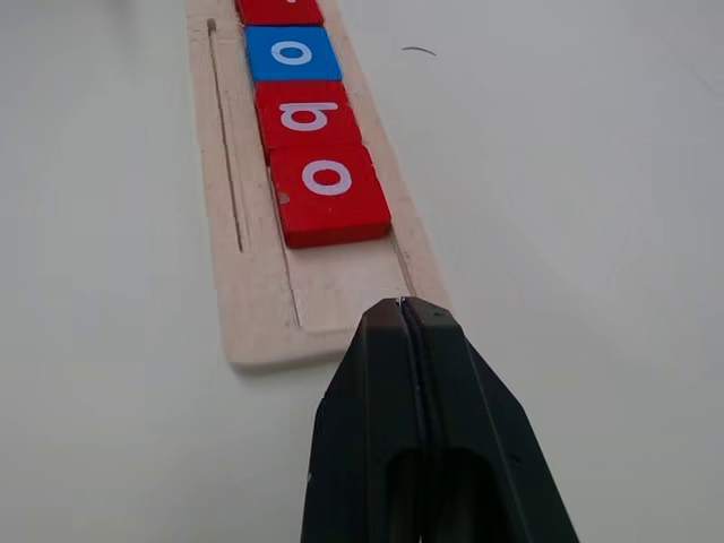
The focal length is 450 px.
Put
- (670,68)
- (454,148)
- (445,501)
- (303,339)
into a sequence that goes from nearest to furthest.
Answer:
1. (445,501)
2. (303,339)
3. (454,148)
4. (670,68)

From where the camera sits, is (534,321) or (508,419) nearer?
(508,419)

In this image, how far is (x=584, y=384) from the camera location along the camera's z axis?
0.383ft

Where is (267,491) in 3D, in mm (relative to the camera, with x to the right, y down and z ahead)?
(-18, 46, 92)

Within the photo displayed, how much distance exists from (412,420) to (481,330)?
6.3cm

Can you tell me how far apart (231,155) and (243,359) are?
2.47 inches

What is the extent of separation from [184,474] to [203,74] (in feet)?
0.405

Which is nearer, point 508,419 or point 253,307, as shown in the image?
point 508,419

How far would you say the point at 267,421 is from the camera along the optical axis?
0.099 meters

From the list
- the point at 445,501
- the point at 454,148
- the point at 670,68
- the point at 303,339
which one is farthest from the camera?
the point at 670,68

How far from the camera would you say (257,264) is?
11.7cm

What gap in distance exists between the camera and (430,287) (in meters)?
0.123

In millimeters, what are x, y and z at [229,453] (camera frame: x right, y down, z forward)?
(-27, 39, 94)

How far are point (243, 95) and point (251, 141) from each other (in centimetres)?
2.1

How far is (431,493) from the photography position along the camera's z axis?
0.196ft

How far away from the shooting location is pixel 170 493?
88 millimetres

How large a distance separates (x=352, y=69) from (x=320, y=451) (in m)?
0.142

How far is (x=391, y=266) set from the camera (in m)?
0.124

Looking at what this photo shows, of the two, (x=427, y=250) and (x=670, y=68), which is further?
(x=670, y=68)

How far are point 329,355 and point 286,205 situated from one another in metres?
0.042

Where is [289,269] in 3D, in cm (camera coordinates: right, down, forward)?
(-1.8, 0.0, 11.8)

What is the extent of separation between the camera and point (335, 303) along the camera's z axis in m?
0.115

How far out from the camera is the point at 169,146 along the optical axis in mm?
133
